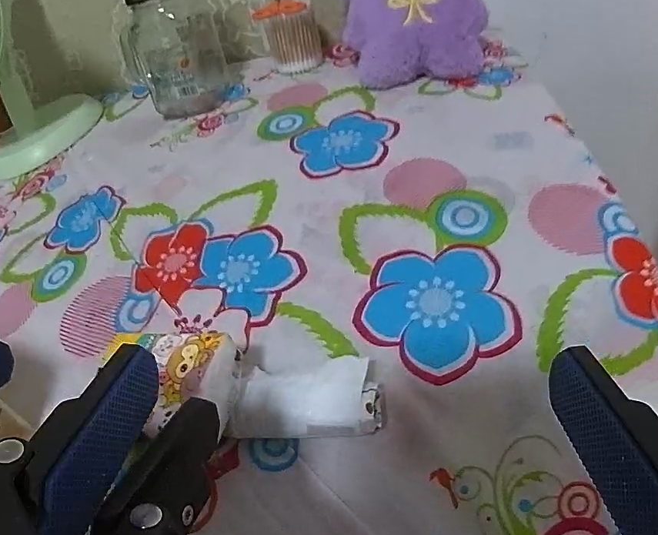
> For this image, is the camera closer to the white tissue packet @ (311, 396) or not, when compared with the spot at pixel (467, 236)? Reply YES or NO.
YES
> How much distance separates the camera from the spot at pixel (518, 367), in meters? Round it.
Roughly 0.19 m from the viewpoint.
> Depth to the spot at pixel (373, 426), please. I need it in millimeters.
It's about 180 mm away.
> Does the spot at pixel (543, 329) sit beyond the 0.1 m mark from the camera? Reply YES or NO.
YES
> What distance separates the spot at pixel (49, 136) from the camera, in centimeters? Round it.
The spot at pixel (49, 136) sits about 46 cm away.
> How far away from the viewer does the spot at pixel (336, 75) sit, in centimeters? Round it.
Depth: 44 cm.
